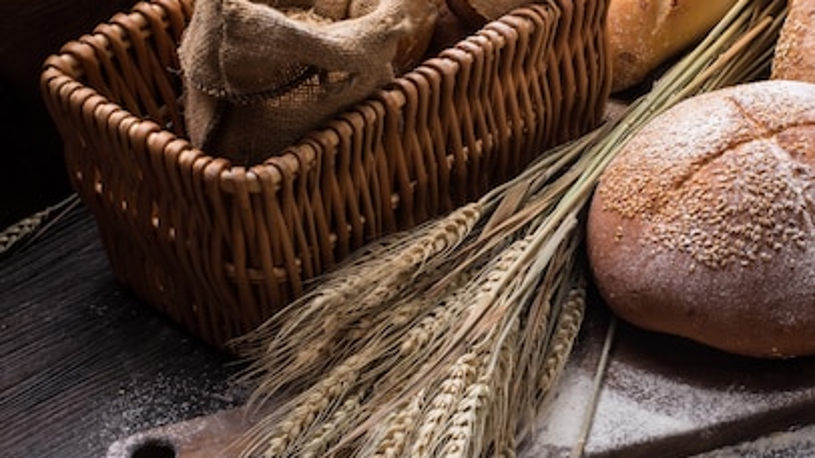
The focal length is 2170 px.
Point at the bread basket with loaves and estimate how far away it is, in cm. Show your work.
Location: (326, 173)
Edges: (85, 201), (607, 81)
Span in the image = √((607 − 85)² + (201 − 81)²) = 536 px
True span ≈ 32.6 cm
Distance = focal length × true span ÷ span in the image = 2170 × 32.6 ÷ 536 = 132.0 cm
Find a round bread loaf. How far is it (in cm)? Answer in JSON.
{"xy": [767, 221], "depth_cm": 128.8}
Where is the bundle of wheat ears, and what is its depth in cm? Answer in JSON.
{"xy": [452, 342], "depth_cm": 125.6}
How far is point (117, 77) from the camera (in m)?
1.330
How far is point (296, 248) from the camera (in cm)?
128.3
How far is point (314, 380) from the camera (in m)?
1.276
